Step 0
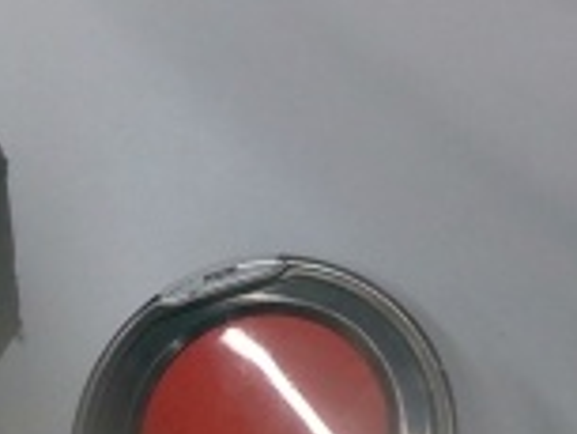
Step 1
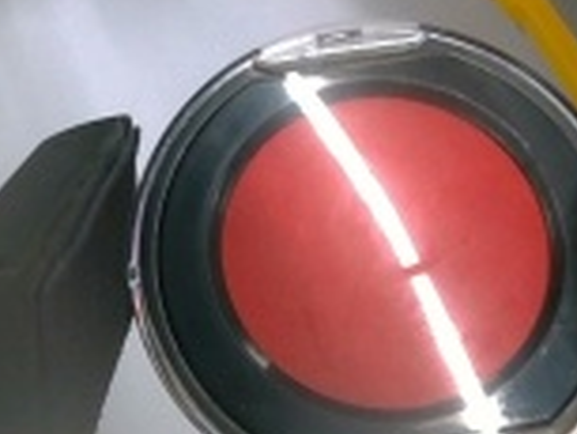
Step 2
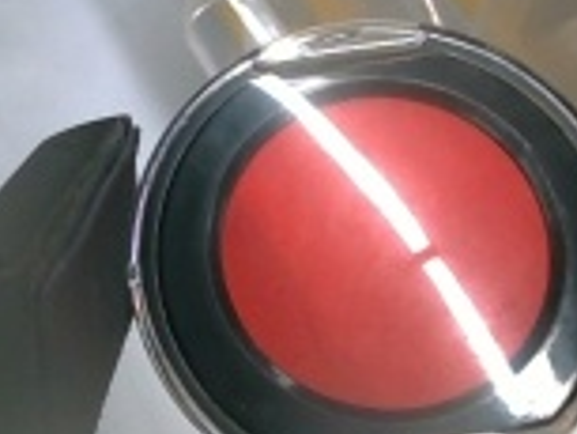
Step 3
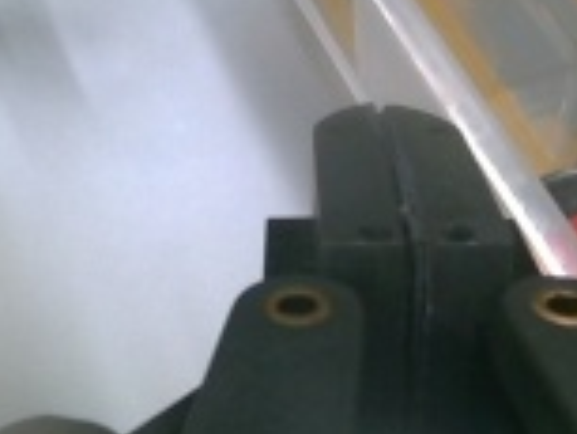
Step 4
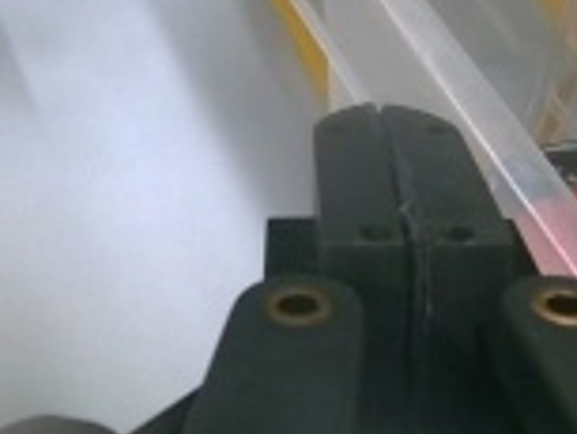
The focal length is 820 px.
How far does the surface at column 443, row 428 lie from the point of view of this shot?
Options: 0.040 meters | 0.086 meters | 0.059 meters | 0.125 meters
0.086 meters

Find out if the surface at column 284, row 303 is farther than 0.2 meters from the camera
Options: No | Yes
No

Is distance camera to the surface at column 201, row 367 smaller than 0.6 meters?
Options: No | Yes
Yes

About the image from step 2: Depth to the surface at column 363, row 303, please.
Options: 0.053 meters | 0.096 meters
0.096 meters

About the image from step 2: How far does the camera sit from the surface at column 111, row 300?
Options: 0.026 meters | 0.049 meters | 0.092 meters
0.092 meters

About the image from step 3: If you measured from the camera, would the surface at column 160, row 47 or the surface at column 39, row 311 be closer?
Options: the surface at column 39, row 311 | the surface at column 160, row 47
the surface at column 39, row 311

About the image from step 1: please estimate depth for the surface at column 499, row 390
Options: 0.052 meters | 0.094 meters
0.094 meters

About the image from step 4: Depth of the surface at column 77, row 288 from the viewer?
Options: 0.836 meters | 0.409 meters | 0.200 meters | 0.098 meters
0.409 meters

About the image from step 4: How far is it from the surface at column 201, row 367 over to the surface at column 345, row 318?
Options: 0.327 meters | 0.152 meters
0.327 meters

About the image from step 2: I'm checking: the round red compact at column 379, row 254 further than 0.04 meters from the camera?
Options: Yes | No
Yes

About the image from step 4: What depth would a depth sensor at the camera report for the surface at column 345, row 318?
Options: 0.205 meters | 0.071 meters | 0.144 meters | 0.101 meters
0.071 meters

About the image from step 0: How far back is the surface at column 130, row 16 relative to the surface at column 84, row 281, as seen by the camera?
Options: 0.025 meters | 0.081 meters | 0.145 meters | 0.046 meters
0.046 meters

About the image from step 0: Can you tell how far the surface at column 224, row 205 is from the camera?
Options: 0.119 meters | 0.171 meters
0.171 meters

